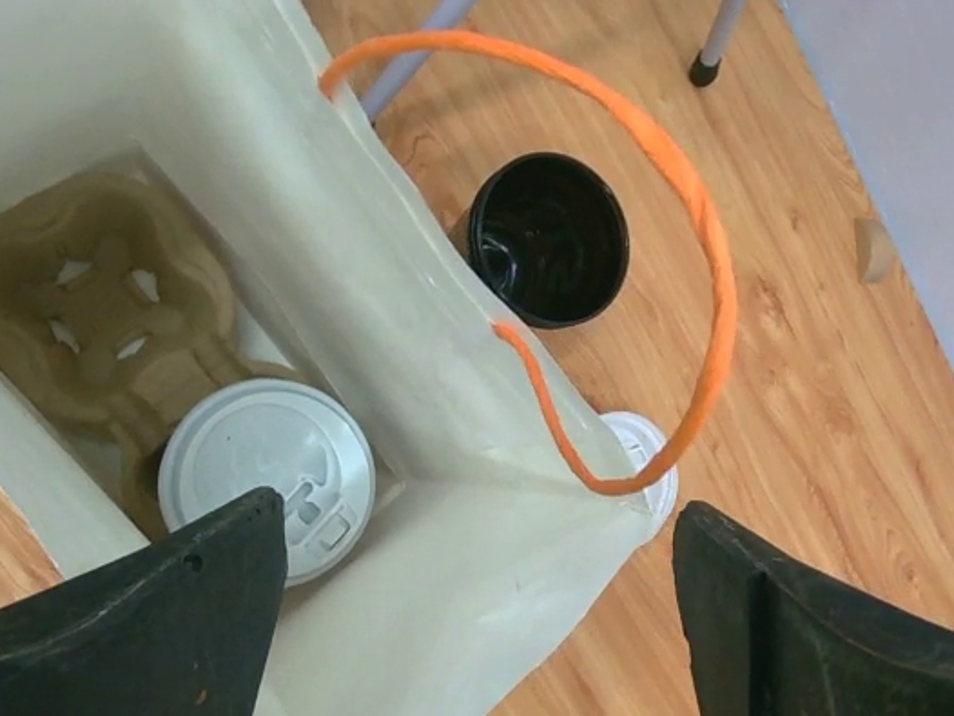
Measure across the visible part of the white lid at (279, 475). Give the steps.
Actual size ≈ 8.6 cm
Opposite edges: (177, 428), (368, 517)
Size in pixels = √((368 − 177)² + (517 − 428)²) = 211 px
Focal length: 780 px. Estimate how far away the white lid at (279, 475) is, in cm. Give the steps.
Depth = focal length × actual size / size in pixels = 780 × 8.6 / 211 = 31.8 cm
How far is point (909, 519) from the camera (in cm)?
66.5
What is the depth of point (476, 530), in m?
0.278
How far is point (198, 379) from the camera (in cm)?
37.6
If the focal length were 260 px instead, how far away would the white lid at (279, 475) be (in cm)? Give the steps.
Depth = focal length × actual size / size in pixels = 260 × 8.6 / 211 = 10.6 cm
